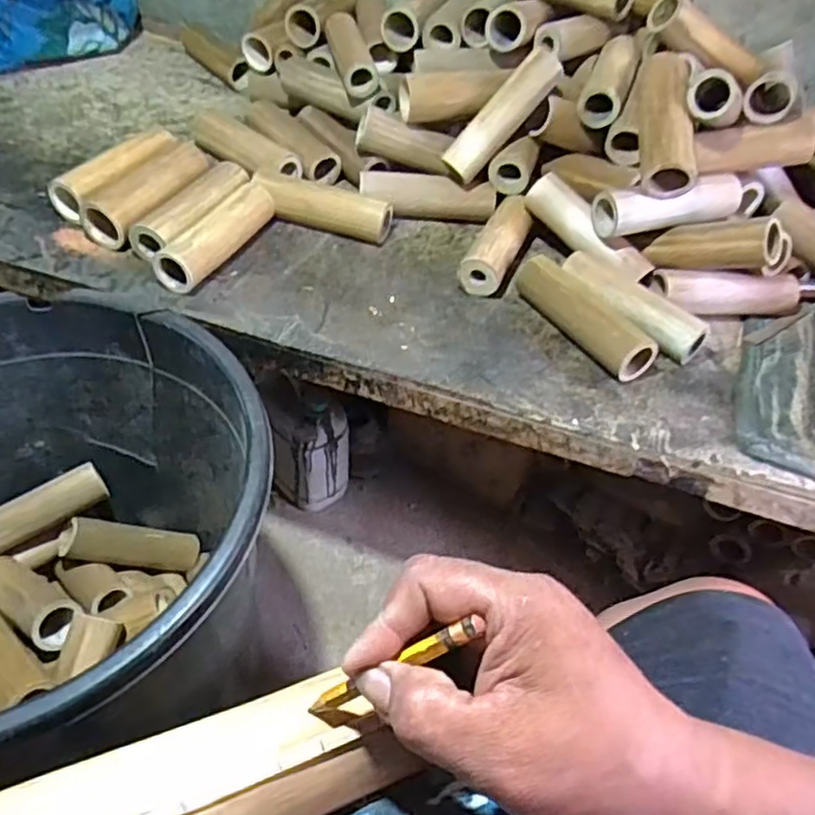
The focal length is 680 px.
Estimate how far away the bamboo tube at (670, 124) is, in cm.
80.2
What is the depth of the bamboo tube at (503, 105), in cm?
86.9
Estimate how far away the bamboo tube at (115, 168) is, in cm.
89.0
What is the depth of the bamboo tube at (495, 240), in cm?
86.0
